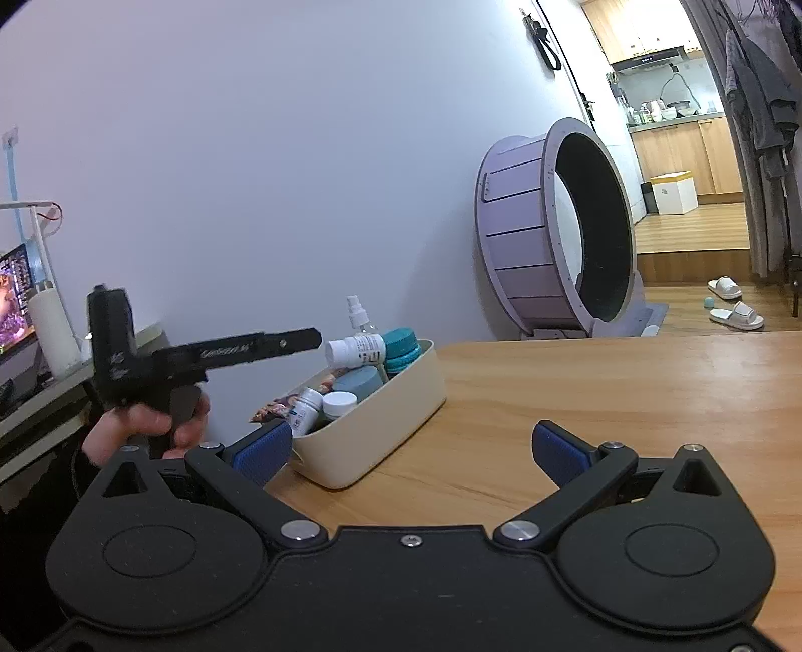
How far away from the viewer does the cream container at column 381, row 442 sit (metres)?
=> 0.349 m
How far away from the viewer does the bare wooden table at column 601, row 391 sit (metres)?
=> 0.330 m
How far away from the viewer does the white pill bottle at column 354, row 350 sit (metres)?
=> 0.378 m
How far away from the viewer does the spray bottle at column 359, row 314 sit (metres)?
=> 0.462 m
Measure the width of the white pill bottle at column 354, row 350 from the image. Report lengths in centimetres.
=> 3.4 cm
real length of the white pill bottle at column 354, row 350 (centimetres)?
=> 6.3 cm
